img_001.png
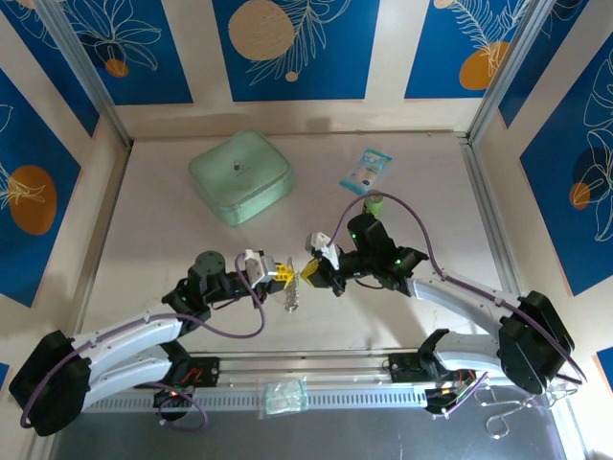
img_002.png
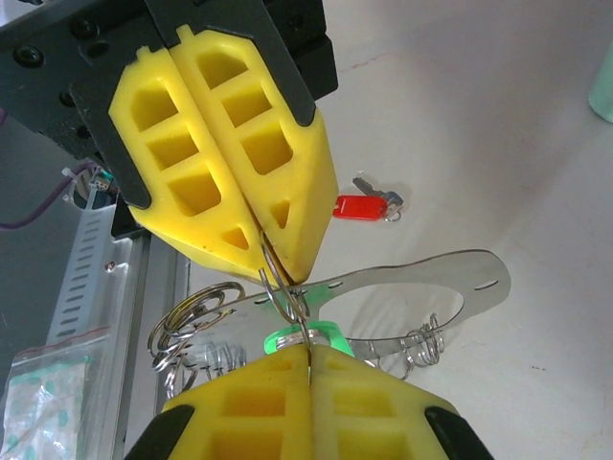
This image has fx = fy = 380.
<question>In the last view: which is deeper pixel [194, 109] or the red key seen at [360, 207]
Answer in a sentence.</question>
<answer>The red key seen at [360, 207], it's more distant.</answer>
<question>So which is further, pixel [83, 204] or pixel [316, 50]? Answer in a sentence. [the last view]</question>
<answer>Pixel [83, 204] is further.</answer>
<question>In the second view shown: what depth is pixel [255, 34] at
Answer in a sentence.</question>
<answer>Its depth is about 9.1 centimeters.</answer>
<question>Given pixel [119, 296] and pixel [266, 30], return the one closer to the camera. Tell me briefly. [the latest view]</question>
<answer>Going with pixel [266, 30].</answer>
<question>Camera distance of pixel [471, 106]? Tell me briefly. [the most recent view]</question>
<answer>About 34.6 centimeters from the camera.</answer>
